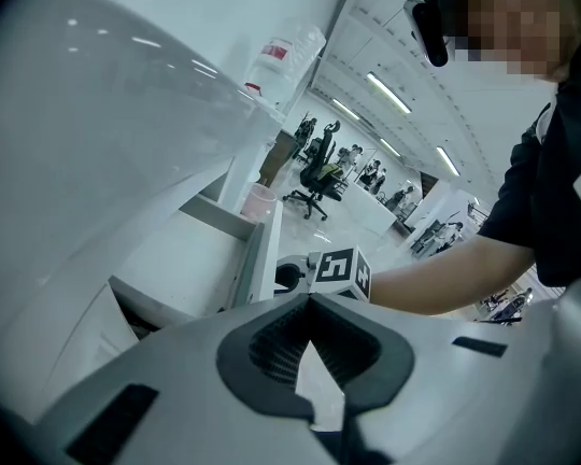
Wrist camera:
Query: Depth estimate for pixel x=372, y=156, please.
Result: 14.6 ft, roughly.
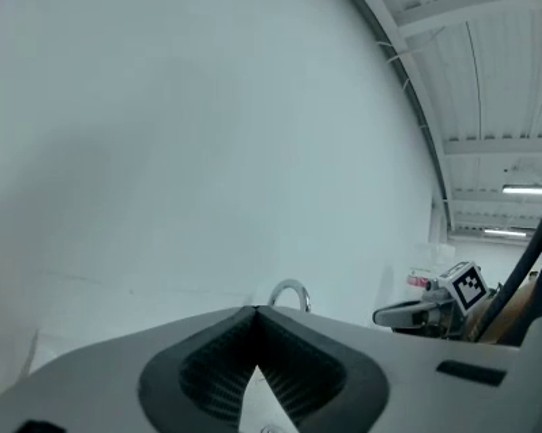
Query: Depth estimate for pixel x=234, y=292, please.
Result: 1.8 ft, roughly.
